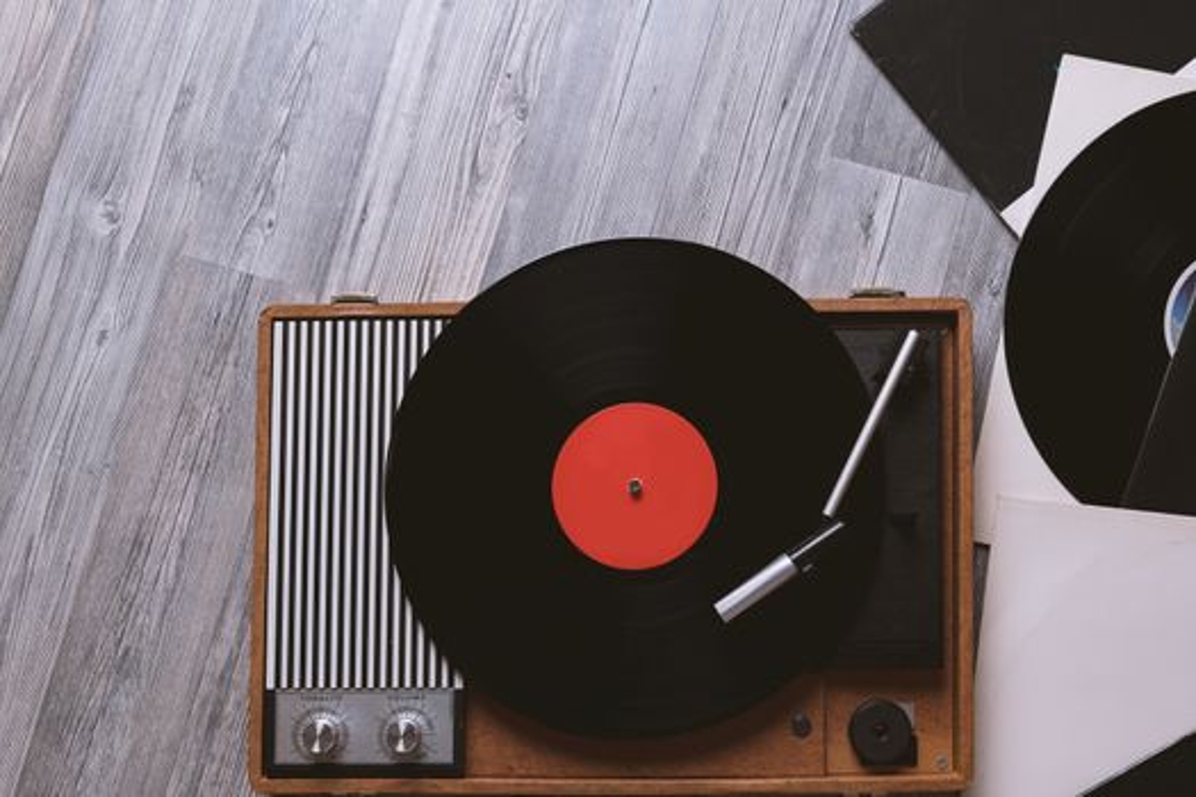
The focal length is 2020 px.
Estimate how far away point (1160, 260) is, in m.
1.31
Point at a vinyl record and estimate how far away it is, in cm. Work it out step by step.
Position in the image: (629, 486)
Edge pixels: (538, 718), (716, 253)
Span in pixels = sqrt((716 - 538)**2 + (718 - 253)**2) = 498 px
True span ~ 30.1 cm
Depth = focal length * true span / span in pixels = 2020 * 30.1 / 498 = 122.1 cm
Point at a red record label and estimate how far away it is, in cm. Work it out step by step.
Position in the image: (634, 486)
Edge pixels: (584, 552), (684, 420)
Span in pixels = sqrt((684 - 584)**2 + (552 - 420)**2) = 166 px
True span ~ 10.1 cm
Depth = focal length * true span / span in pixels = 2020 * 10.1 / 166 = 122.9 cm
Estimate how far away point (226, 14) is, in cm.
144.0
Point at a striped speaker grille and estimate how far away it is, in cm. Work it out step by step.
Position in the image: (340, 508)
Edge pixels: (336, 322), (345, 686)
Span in pixels = sqrt((345 - 336)**2 + (686 - 322)**2) = 364 px
True span ~ 22.6 cm
Depth = focal length * true span / span in pixels = 2020 * 22.6 / 364 = 125.4 cm
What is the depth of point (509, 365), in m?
1.23
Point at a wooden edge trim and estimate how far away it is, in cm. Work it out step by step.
Position in the image: (964, 545)
Edge pixels: (964, 303), (969, 777)
Span in pixels = sqrt((969 - 964)**2 + (777 - 303)**2) = 474 px
True span ~ 29.2 cm
Depth = focal length * true span / span in pixels = 2020 * 29.2 / 474 = 124.4 cm
